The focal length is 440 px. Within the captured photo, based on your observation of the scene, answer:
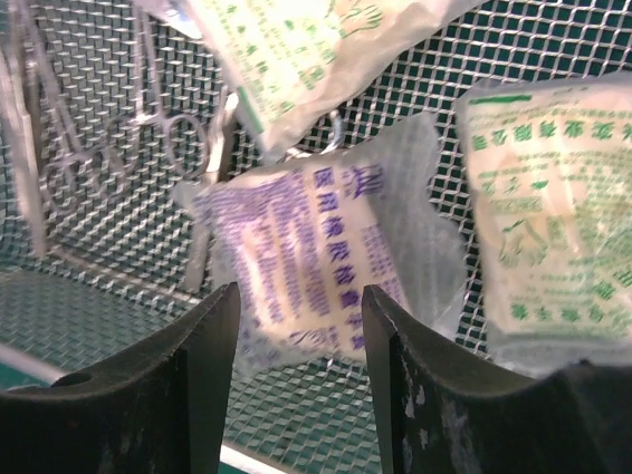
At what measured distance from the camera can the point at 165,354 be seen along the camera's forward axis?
88 mm

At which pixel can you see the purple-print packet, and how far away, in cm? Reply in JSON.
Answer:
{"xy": [313, 247], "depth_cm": 16.8}

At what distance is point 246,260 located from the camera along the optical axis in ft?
0.580

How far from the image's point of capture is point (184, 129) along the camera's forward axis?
0.202 m

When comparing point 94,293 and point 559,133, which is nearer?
point 559,133

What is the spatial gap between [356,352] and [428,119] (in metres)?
0.095

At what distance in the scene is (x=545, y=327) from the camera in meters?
0.157

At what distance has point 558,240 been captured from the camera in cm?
14.1

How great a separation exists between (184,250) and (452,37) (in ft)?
0.507

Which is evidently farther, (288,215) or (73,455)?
(288,215)

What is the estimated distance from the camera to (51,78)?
21.8cm

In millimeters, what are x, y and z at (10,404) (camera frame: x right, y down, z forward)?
(-29, 16, 42)

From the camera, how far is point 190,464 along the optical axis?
0.092 metres

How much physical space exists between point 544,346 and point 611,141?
3.16 inches

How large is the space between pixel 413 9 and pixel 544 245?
0.087m

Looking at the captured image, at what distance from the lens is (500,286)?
0.517 feet

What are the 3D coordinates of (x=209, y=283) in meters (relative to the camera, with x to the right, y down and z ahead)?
(-0.054, 0.024, 0.222)

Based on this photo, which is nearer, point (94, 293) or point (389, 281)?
point (389, 281)
